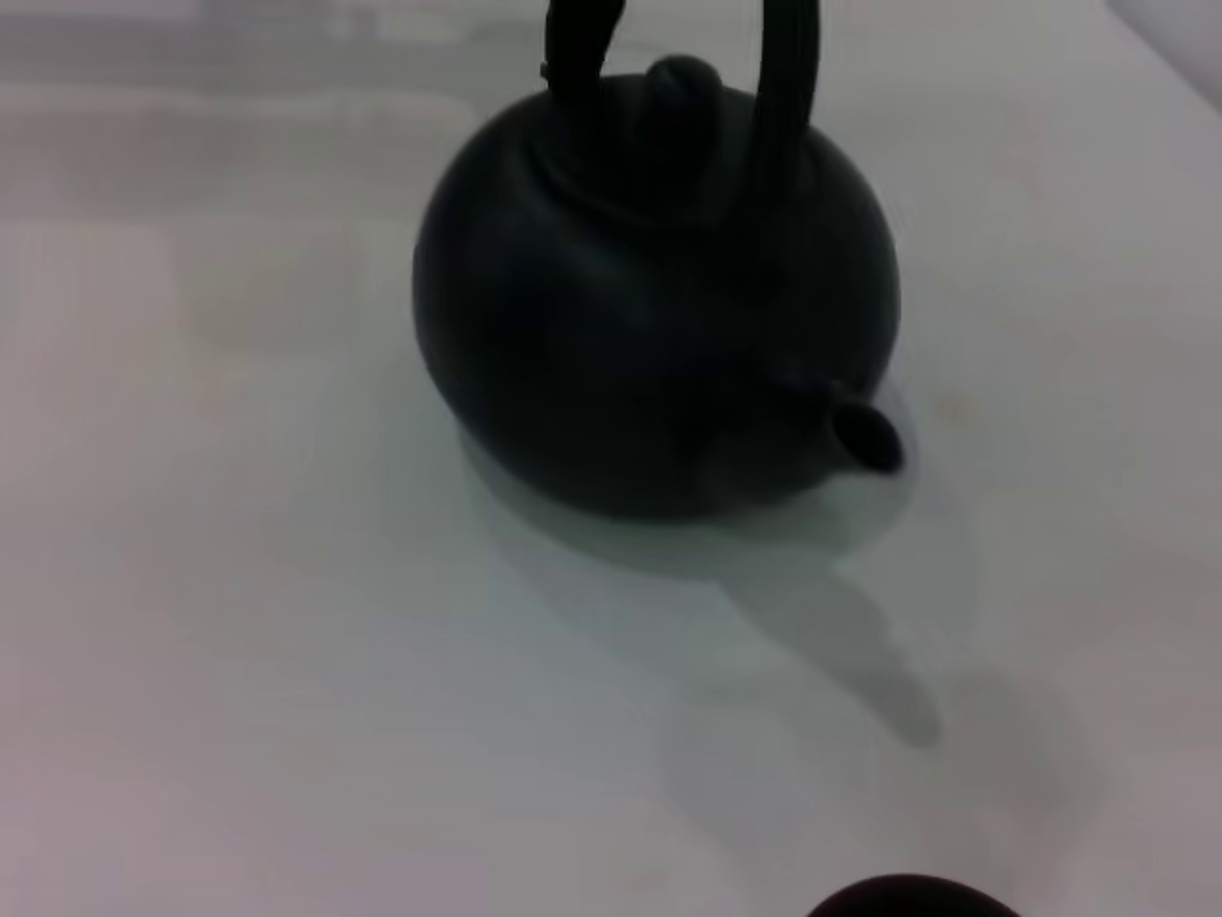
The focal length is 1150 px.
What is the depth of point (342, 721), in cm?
26.9
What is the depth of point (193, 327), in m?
0.359
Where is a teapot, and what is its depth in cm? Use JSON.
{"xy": [650, 323], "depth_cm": 25.9}
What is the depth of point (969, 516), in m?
0.335
